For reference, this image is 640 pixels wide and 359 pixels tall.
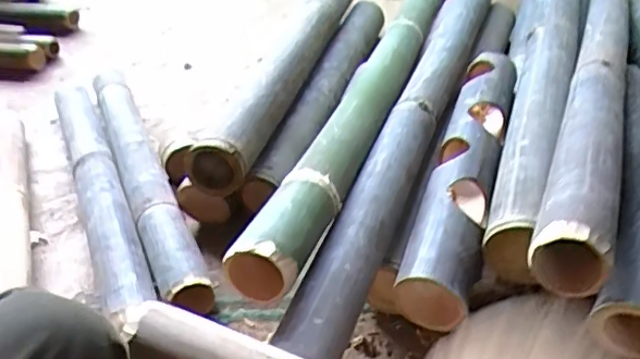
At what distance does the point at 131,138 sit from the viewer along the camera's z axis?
93.3cm

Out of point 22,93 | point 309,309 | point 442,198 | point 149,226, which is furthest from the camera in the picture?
point 22,93

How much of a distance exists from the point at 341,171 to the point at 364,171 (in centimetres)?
3.2

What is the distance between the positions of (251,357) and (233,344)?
1.8 centimetres

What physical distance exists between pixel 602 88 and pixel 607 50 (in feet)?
0.51

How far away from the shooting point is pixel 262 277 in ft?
1.80

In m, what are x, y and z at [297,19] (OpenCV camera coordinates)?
(-0.054, -0.391, 1.488)

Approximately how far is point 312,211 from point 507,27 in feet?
2.46

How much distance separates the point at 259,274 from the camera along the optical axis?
0.55m

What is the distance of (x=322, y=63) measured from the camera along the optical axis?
1028 millimetres

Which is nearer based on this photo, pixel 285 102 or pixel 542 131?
pixel 542 131

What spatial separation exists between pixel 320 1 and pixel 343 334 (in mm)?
762

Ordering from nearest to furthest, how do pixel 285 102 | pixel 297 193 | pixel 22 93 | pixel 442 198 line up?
1. pixel 297 193
2. pixel 442 198
3. pixel 285 102
4. pixel 22 93

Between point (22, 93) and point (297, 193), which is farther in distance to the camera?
point (22, 93)

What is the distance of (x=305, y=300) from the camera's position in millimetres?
558

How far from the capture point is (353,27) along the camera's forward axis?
117.0 cm

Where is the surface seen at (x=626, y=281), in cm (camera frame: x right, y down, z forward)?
(28.5, 9.5, 56.8)

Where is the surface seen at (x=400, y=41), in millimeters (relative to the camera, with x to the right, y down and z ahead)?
(136, -235, 1042)

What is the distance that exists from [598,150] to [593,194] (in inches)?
3.25

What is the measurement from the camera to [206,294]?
2.330 feet

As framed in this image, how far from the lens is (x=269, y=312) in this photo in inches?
28.67

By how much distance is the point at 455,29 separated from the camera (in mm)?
984

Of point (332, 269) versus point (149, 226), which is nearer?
point (332, 269)
